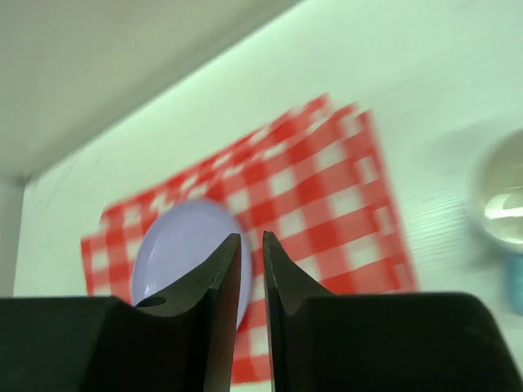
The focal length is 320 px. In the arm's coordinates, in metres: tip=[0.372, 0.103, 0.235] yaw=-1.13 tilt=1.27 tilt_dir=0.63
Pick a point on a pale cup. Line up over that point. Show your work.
Pale cup: pixel (500, 200)
Spot straight below the gripper: (365, 276)
Error right in the image ≈ 0.119 m
Error up in the image ≈ 0.056 m
Image right, in the arm's axes = (cos(yaw), sin(yaw)) = (cos(-1.13), sin(-1.13)) = (0.427, -0.904)
Image up, in the arm's axes = (-sin(yaw), cos(yaw)) = (0.904, 0.427)
Move = error right * image right + error up * image up = 0.119 * (0.427, -0.904) + 0.056 * (0.904, 0.427) = (0.101, -0.084) m
New position = tip + move = (0.372, 0.103) + (0.101, -0.084) = (0.473, 0.019) m
Length of the move = sqrt(0.101^2 + (-0.084)^2) = 0.131 m
Lined up to begin with (within 0.02 m)? 0.131 >= 0.02, so no
